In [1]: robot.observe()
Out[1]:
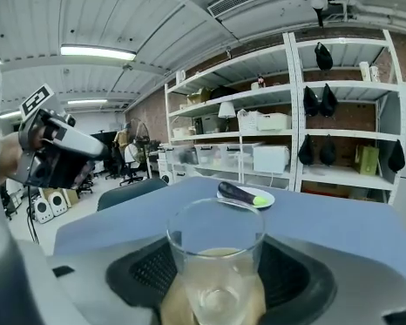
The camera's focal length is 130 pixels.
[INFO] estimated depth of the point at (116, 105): 15 feet
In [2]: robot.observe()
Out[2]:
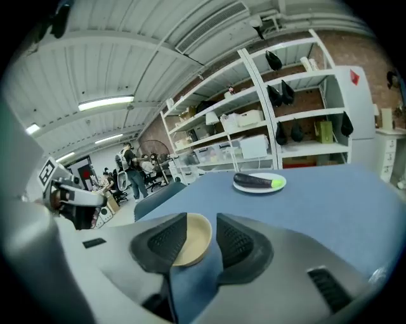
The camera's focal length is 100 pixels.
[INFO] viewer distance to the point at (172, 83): 7 feet
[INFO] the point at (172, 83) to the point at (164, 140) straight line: 6 feet
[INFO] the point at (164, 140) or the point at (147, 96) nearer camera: the point at (147, 96)
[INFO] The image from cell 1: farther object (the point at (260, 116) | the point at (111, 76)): the point at (111, 76)
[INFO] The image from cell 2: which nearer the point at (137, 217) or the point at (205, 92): the point at (137, 217)
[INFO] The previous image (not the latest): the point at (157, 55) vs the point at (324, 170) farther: the point at (157, 55)
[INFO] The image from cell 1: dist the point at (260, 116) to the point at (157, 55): 9 feet
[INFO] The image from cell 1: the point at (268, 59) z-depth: 4 feet
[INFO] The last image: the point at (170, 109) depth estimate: 6 feet
